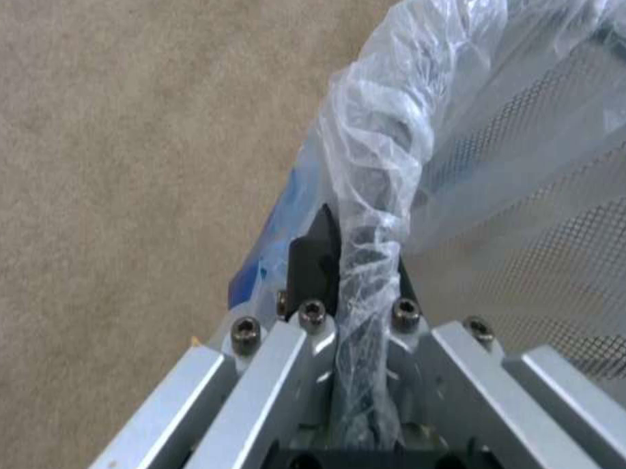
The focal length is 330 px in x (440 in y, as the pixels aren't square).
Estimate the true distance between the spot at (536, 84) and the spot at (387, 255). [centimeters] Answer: 11.0cm.
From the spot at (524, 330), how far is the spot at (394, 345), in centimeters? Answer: 15.6cm.
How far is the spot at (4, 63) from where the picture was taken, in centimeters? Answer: 48.3cm.
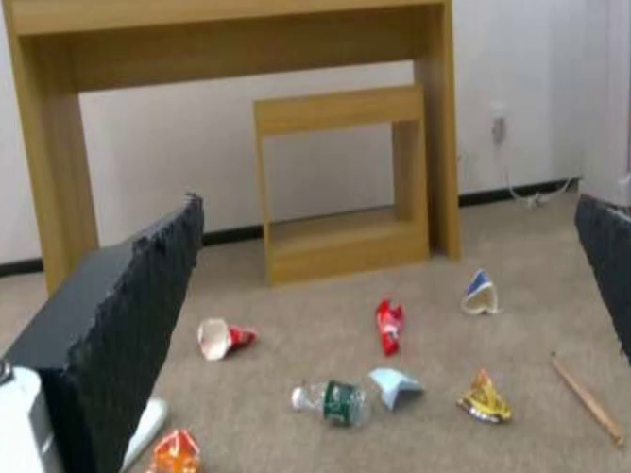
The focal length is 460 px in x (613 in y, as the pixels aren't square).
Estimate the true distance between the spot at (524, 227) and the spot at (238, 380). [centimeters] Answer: 135.5cm.
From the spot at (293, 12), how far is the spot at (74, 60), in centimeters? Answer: 87.1cm.
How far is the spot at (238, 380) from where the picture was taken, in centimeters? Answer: 109.6cm.
